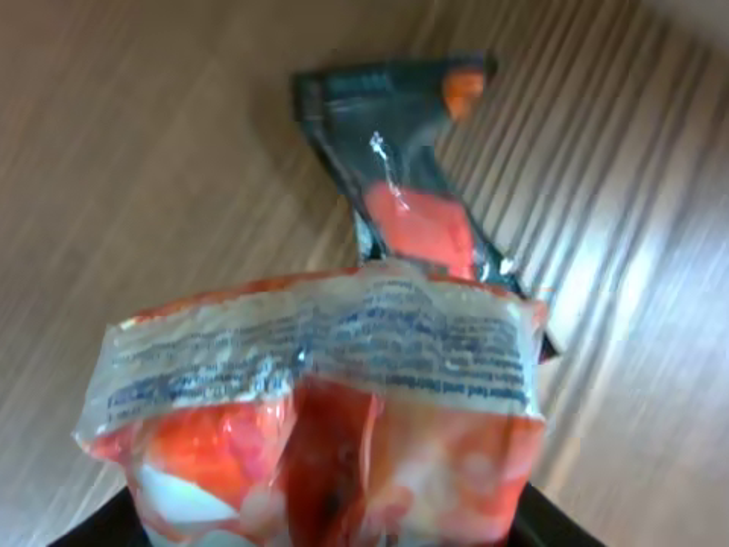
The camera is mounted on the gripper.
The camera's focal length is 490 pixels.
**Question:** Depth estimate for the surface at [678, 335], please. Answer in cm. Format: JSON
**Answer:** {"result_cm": 23.3}

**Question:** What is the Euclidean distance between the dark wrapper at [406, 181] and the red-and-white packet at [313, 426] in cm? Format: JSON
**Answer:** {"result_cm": 13.7}

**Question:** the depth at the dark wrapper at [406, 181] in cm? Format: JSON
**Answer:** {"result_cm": 18.7}

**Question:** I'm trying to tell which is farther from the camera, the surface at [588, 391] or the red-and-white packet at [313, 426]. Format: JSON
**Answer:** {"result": "surface at [588, 391]"}

